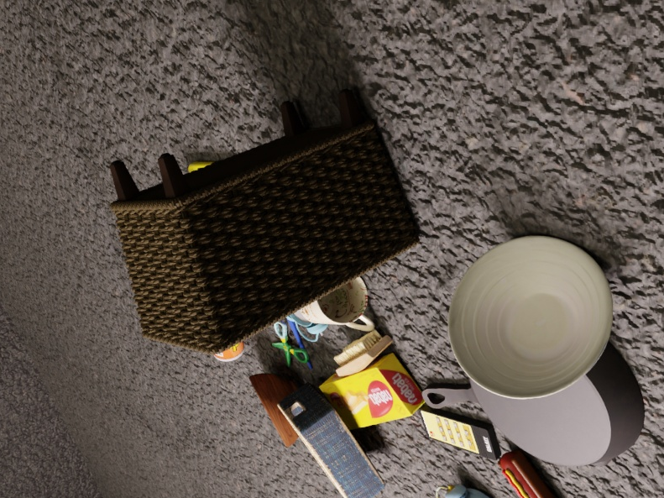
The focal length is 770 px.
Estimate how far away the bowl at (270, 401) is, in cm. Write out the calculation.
Opposite edges: (256, 374), (293, 444)
Actual span across the line of sight: about 14.7 cm
Span in pixels = sqrt((293 - 256)^2 + (444 - 374)^2) = 79 px
Distance from the camera = focal length * actual span / span in pixels = 770 * 14.7 / 79 = 143.3 cm
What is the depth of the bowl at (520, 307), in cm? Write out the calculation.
Opposite edges: (448, 320), (612, 320)
Actual span across the line of sight: about 17.6 cm
Span in pixels = 612 - 448 = 164 px
Distance from the camera = focal length * actual span / span in pixels = 770 * 17.6 / 164 = 82.6 cm
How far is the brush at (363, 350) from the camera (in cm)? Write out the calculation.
Opposite edges: (335, 374), (389, 336)
Actual span across the line of sight: about 9.9 cm
Span in pixels = sqrt((389 - 335)^2 + (374 - 336)^2) = 66 px
Distance from the camera = focal length * actual span / span in pixels = 770 * 9.9 / 66 = 115.5 cm
